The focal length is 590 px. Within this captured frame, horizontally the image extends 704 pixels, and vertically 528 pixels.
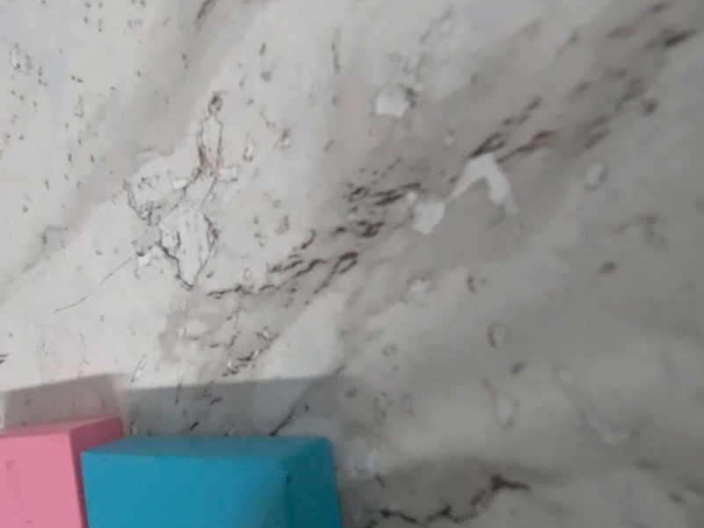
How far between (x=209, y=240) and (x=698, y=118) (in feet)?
0.28

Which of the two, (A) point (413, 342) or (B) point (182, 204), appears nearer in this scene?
(A) point (413, 342)

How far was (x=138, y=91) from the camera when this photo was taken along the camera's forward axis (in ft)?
0.44

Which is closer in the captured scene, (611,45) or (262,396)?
(611,45)

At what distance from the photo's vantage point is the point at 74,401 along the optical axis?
14.9cm

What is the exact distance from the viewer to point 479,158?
3.81 inches

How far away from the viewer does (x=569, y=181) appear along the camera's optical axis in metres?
0.09

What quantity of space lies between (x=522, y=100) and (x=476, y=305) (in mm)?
29

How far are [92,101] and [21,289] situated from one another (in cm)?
5.8

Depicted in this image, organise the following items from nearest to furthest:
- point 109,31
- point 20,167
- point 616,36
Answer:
point 616,36 < point 109,31 < point 20,167

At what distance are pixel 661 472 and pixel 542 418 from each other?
0.01m

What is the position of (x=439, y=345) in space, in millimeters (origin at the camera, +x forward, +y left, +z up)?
(100, -13, -13)

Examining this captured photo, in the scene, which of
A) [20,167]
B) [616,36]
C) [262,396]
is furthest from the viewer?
[20,167]

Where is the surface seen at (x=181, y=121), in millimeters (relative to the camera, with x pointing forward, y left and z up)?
(128, 38, 29)

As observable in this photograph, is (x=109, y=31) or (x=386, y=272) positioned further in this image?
(x=109, y=31)

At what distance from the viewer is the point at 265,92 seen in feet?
0.38

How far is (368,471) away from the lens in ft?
0.35

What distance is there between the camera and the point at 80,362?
14.8cm

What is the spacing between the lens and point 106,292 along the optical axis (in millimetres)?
141

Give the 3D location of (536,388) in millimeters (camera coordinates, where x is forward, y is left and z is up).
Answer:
(93, -26, -17)

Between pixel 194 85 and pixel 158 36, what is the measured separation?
17 millimetres

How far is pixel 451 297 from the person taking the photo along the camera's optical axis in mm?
99

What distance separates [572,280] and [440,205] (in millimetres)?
22
